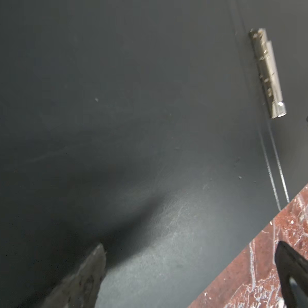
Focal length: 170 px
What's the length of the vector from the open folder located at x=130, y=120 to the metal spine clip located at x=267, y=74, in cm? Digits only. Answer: 17.7
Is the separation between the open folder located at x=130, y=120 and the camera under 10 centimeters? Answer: No
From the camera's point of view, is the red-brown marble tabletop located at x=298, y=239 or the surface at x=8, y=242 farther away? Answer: red-brown marble tabletop located at x=298, y=239
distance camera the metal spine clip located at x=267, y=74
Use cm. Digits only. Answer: 18.6
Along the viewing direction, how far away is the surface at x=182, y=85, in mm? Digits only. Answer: 146
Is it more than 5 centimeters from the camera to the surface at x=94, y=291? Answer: Yes
